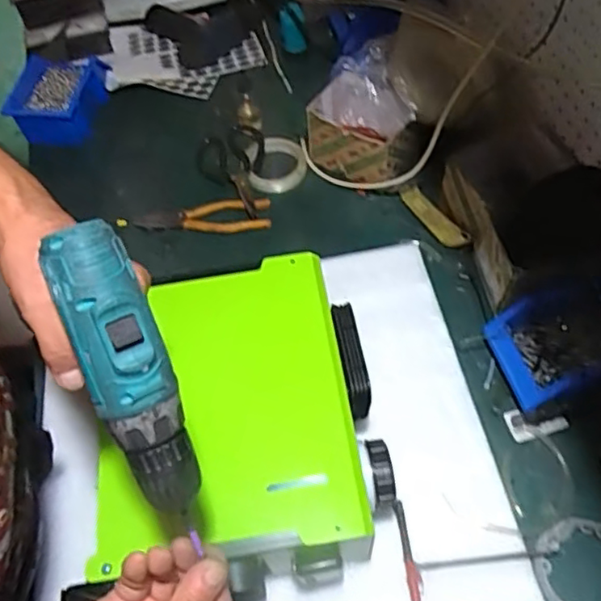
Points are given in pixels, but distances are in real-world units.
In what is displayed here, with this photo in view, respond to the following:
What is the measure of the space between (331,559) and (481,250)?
16.88 inches

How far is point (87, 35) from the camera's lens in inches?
41.99

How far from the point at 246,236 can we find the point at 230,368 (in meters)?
0.313

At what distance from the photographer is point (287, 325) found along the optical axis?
2.026ft

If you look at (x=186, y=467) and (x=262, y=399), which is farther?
(x=262, y=399)

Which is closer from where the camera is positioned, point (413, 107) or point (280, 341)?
point (280, 341)

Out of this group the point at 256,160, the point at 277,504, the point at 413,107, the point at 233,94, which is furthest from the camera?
the point at 233,94

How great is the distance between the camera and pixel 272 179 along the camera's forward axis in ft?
2.950

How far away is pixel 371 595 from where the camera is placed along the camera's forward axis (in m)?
0.605

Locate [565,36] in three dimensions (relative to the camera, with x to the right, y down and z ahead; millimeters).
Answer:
(328, -327, 750)

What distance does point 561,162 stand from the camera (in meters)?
0.768

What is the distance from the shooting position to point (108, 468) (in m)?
0.541

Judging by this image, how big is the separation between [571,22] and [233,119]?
51.1 cm

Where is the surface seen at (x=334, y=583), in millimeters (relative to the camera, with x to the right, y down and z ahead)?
(35, 285, 609)

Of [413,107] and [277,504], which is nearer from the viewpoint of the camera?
[277,504]

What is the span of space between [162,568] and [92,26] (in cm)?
95.7

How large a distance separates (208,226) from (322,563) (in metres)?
0.499

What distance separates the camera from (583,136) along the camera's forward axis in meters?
0.762

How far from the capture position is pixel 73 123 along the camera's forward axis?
0.913 metres

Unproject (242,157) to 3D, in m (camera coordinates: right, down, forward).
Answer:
(-0.088, -0.218, 0.928)

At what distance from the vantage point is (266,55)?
1068 mm

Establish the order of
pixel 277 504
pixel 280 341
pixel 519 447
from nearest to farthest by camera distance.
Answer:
pixel 277 504, pixel 280 341, pixel 519 447

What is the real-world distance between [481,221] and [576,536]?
1.245 ft
